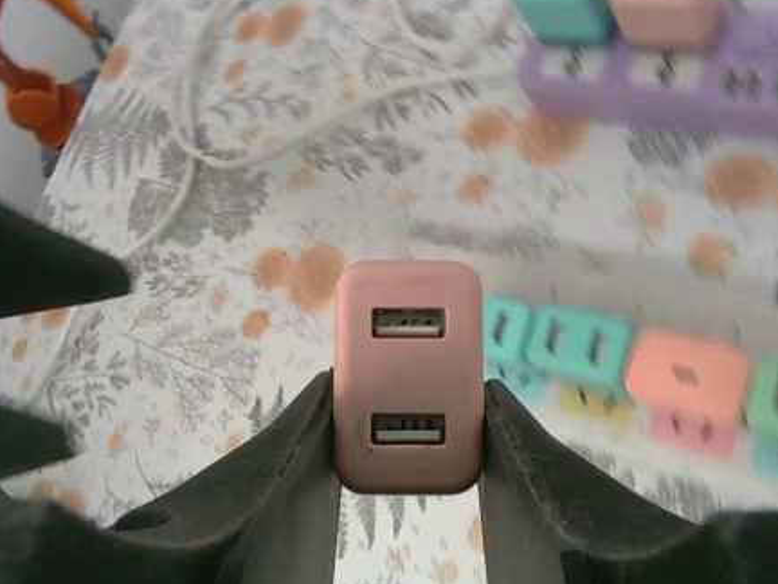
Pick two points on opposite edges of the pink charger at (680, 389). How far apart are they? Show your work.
Physical span: about 4.1 cm
Endpoints: (627, 374), (742, 407)
Span in pixels = sqrt((742 - 627)^2 + (407 - 374)^2) = 120 px
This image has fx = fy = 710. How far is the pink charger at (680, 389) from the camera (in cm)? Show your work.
Depth = focal length * physical span / span in pixels = 710 * 4.1 / 120 = 24.3 cm
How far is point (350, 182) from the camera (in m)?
0.47
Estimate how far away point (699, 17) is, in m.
0.31
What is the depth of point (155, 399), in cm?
50.7
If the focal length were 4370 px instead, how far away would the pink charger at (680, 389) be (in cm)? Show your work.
Depth = focal length * physical span / span in pixels = 4370 * 4.1 / 120 = 149.3 cm
